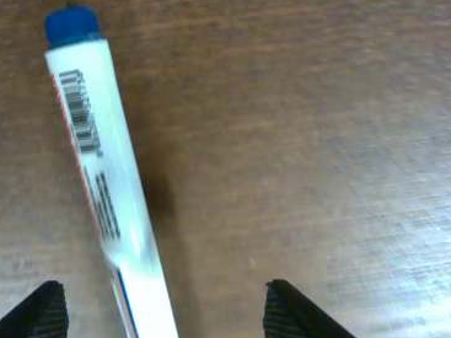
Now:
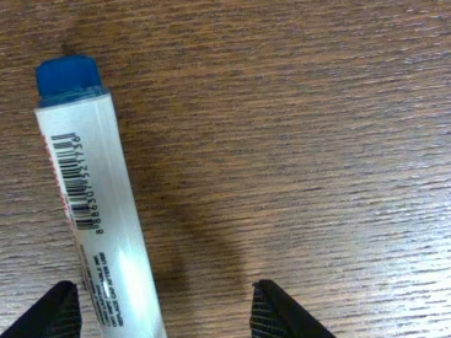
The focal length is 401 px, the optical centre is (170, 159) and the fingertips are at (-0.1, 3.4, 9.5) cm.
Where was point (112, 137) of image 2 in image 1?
[109, 75]
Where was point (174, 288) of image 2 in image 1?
[164, 215]
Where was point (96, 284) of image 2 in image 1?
[97, 201]
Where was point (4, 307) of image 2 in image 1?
[18, 235]
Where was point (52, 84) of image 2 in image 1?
[59, 30]
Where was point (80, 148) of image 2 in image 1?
[83, 82]
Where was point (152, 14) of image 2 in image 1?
out of view
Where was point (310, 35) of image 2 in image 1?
out of view
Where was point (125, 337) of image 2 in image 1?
[123, 246]
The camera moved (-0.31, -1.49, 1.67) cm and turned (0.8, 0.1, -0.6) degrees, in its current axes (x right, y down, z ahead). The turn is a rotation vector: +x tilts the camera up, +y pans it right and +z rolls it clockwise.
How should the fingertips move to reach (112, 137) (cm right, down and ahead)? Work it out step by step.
Match in image 1: (109, 75)
Lens distortion: small
Without the rotation = (109, 75) rotated by (-0.8, -0.1, 0.6) degrees = (109, 80)
Disparity in y = 80 − 137 = -57 px
Pixels from centre = 80 − 159 = -79 px
Depth = (focal length × move down − pixels from centre × move ahead) ÷ disparity = (401 × (-1.49) − (-79) × 1.67) ÷ (-57) = (-597.49 − (-131.93)) ÷ (-57) = -465.56 ÷ (-57) = 8.2 cm
Right of the camera = (x − centre x) × depth ÷ focal length = (112 − 170) × 8.2 ÷ 401 = -1.2 cm
Down from the camera = (y − centre y) × depth ÷ focal length = (137 − 159) × 8.2 ÷ 401 = -0.4 cm
Offset = (right, down, depth) − fingertips = (-1.2, -0.4, 8.2) − (-0.1, 3.4, 9.5) = (-1.1, -3.8, -1.3) cm
If I closed now, would that point be between the fingertips? no
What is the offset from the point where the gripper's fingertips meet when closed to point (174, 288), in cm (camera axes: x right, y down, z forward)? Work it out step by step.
Match in image 1: (164, 215)
Lens distortion: small
Without the rotation = (164, 215) rotated by (-0.8, -0.1, 0.6) degrees = (163, 221)
Disparity in y = 221 − 288 = -67 px
Pixels from centre = 221 − 159 = 62 px
Depth = (focal length × move down − pixels from centre × move ahead) ÷ disparity = (401 × (-1.49) − 62 × 1.67) ÷ (-67) = (-597.49 − 103.54) ÷ (-67) = -701.03 ÷ (-67) = 10.5 cm
Right of the camera = (x − centre x) × depth ÷ focal length = (174 − 170) × 10.5 ÷ 401 = 0.1 cm
Down from the camera = (y − centre y) × depth ÷ focal length = (288 − 159) × 10.5 ÷ 401 = 3.4 cm
Offset = (right, down, depth) − fingertips = (0.1, 3.4, 10.5) − (-0.1, 3.4, 9.5) = (0.2, 0.0, 1.0) cm
If I closed now, would that point be between the fingertips? maybe
